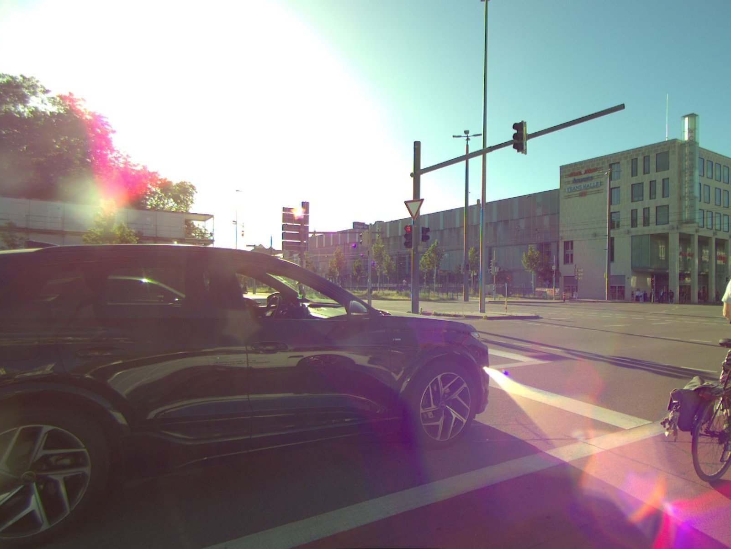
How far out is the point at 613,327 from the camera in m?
13.3

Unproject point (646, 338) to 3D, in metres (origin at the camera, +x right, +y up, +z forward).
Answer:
(7.10, -1.55, 10.91)

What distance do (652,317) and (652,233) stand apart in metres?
52.4

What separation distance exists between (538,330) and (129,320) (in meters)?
11.3

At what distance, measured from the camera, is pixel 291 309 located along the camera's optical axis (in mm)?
4868

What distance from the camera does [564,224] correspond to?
71011mm

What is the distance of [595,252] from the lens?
66.4m

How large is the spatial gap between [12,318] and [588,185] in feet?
249

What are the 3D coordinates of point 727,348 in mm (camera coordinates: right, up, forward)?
(2825, -555, 3330)

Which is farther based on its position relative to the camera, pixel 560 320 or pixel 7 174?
pixel 7 174

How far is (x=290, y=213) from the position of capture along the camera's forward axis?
109ft

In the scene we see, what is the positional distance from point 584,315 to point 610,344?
923 centimetres

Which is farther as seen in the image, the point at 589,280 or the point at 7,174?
the point at 589,280

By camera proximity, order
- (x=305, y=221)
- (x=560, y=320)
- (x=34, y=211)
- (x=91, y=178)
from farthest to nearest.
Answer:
(x=91, y=178), (x=34, y=211), (x=305, y=221), (x=560, y=320)

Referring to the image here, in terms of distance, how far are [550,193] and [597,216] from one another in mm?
9654

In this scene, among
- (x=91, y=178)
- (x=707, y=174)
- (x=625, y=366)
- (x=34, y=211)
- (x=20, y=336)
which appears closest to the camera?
(x=20, y=336)

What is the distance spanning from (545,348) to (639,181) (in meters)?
64.2

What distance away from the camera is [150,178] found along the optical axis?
68801 mm

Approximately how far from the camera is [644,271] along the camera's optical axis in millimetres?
64914

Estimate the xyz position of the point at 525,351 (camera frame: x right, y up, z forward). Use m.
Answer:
(3.17, -1.46, 8.69)

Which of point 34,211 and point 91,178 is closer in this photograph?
point 34,211

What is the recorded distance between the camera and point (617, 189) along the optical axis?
209 feet

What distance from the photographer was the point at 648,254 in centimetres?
6063
